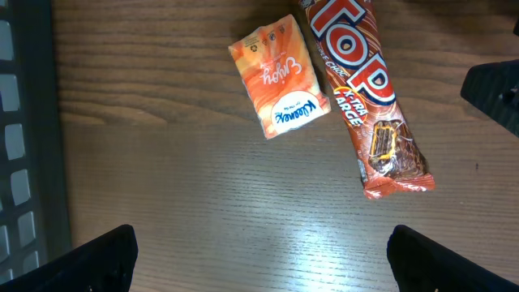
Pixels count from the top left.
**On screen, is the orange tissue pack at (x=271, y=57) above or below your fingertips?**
above

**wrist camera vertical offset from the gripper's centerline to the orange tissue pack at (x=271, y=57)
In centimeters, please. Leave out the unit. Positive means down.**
-4.7

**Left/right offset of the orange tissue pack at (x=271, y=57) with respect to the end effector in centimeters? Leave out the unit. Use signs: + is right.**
+0.8

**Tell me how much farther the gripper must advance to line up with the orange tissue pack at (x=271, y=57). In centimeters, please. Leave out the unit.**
12.4

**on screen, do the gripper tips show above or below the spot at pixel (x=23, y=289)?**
above

